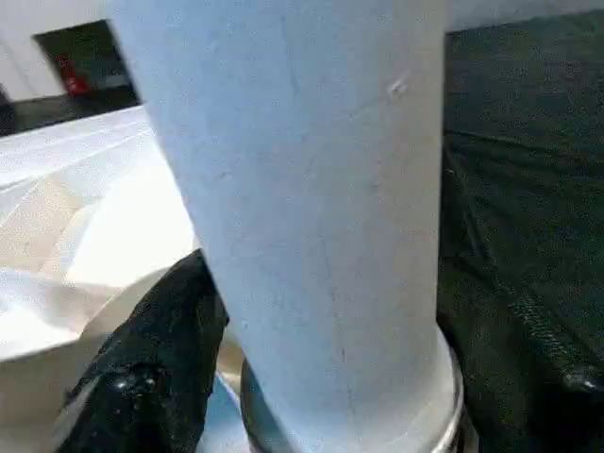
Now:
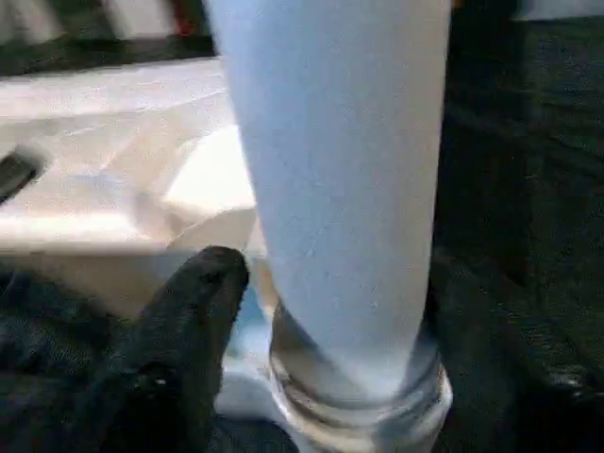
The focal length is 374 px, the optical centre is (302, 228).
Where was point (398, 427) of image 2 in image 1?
out of view
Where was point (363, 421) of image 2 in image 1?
out of view
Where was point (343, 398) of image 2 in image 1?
out of view
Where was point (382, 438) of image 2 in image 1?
out of view
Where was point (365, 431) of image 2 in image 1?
out of view
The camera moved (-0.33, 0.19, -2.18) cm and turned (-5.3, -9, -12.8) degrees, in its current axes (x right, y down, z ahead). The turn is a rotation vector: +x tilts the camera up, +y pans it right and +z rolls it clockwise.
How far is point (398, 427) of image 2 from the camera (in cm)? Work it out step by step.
Match in image 1: out of view, so can't triangulate
Depth by eye ≈ 7.8 cm
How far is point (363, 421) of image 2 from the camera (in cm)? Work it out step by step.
Match in image 1: out of view, so can't triangulate
Depth by eye ≈ 7.8 cm
